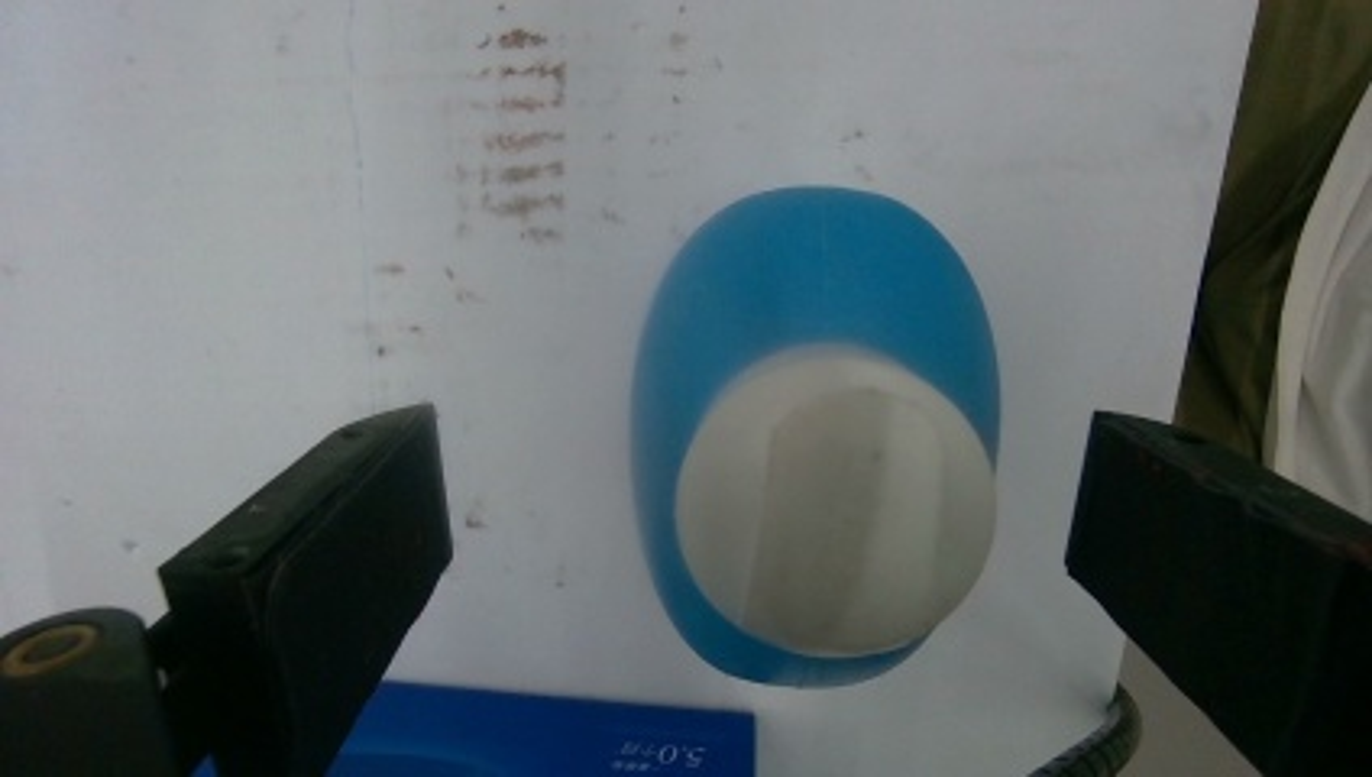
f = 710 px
> Measure the width of the white cap from the image. In cm, please.
3.1 cm
